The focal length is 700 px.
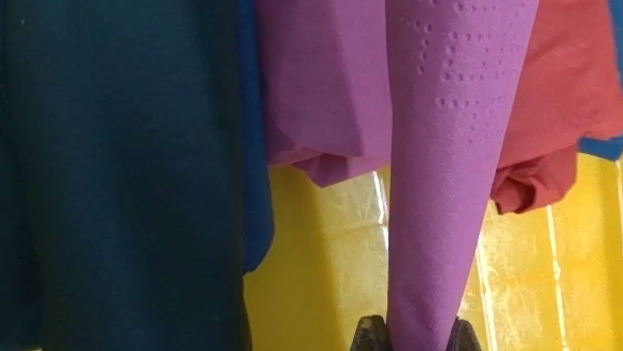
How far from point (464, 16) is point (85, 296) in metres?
0.107

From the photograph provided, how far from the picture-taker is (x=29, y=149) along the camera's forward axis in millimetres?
159

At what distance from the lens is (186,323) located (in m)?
0.156

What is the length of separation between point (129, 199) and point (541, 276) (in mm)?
129

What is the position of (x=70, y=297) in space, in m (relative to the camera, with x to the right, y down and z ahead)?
(-0.050, 0.026, 0.156)

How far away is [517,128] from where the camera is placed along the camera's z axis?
0.518ft

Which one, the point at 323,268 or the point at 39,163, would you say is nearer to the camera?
the point at 39,163

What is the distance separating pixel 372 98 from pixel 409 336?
0.251 ft

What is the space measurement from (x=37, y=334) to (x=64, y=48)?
0.214 feet

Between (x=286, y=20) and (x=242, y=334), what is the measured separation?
7.5 centimetres

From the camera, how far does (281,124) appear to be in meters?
0.176

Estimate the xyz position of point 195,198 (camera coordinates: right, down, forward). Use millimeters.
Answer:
(-24, 5, 157)

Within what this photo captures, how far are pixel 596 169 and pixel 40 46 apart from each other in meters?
0.158

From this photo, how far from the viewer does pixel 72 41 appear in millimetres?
157

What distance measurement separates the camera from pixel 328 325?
20.7 cm

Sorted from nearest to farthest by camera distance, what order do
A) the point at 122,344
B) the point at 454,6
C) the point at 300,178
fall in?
the point at 454,6 < the point at 122,344 < the point at 300,178

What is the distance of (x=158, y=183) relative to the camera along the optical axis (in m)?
0.156

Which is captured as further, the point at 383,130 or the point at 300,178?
the point at 300,178

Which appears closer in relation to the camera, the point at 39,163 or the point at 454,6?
the point at 454,6

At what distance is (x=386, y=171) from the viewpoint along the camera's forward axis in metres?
0.206

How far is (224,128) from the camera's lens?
0.160 meters

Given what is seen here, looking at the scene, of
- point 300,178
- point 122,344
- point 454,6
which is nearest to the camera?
point 454,6

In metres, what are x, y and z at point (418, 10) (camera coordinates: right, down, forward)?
(0.013, -0.020, 0.086)
